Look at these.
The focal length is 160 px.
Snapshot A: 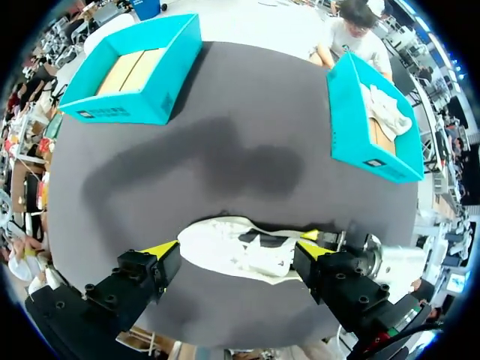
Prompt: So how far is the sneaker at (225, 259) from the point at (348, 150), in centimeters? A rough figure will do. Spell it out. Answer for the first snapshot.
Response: thirty-three centimetres

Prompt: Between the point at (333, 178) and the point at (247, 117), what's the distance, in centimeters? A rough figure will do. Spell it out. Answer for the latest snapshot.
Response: twenty-six centimetres

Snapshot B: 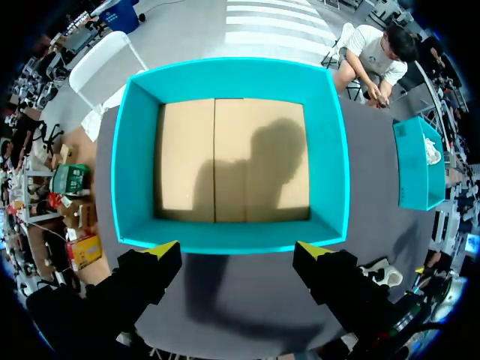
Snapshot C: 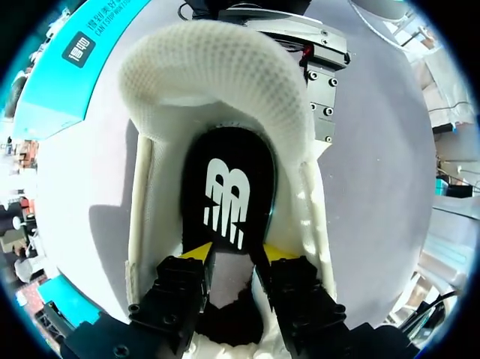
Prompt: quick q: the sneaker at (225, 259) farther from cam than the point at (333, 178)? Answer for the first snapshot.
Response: no

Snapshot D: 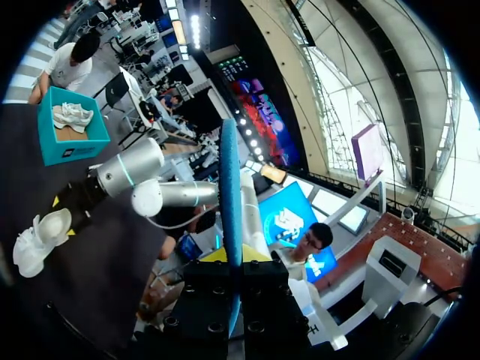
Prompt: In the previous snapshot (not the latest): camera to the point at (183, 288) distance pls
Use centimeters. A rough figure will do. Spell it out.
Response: six centimetres

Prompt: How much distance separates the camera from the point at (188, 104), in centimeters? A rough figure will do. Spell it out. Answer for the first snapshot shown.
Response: thirty-three centimetres

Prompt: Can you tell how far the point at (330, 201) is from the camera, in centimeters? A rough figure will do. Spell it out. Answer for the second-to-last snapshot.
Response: thirteen centimetres

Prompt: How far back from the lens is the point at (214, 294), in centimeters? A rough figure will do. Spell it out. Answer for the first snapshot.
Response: thirty-one centimetres

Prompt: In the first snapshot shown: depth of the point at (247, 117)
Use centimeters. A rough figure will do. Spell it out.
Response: thirty-four centimetres

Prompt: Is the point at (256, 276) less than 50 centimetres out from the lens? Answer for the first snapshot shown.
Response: yes

